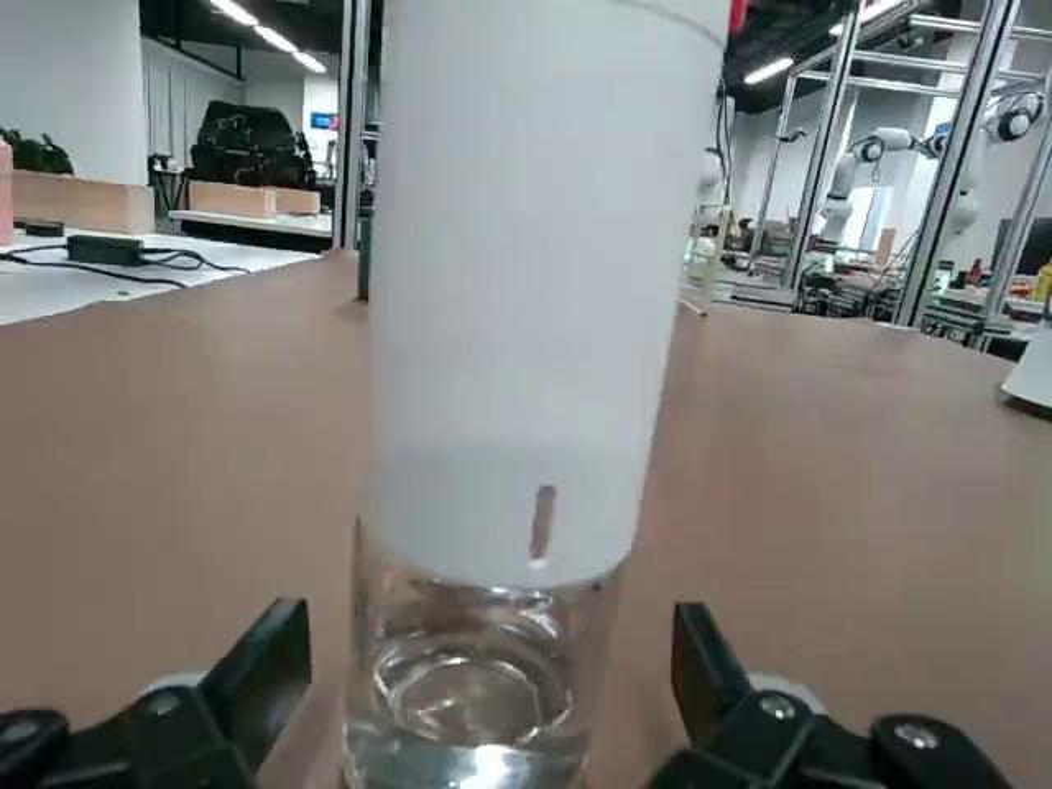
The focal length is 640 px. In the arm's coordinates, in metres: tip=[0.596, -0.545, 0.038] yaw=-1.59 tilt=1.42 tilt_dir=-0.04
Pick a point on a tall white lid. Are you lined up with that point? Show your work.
Tall white lid: pixel (535, 247)
Where the gripper would land if it went straight down: (479, 745)
Offset right in the image ≈ 0.000 m
Offset up in the image ≈ -0.032 m (as if seen from straight overhead; perspective puts the point's pixel above the landing spot)
Image right, in the arm's axes = (cos(yaw), sin(yaw)) = (cos(-1.59), sin(-1.59)) = (-0.019, -1.000)
Image up, in the arm's axes = (-sin(yaw), cos(yaw)) = (1.000, -0.019)
Move = offset right × image right + offset up × image up = 0.000 × (-0.019, -1.000) + (-0.032) × (1.000, -0.019) = (-0.032, 0.001) m
New position = tip + move = (0.596, -0.545) + (-0.032, 0.001) = (0.564, -0.544) m
Distance to move = √((-0.032)² + 0.001²) = 0.032 m
Lined up (within 0.02 m)? 0.032 ≥ 0.02, so no
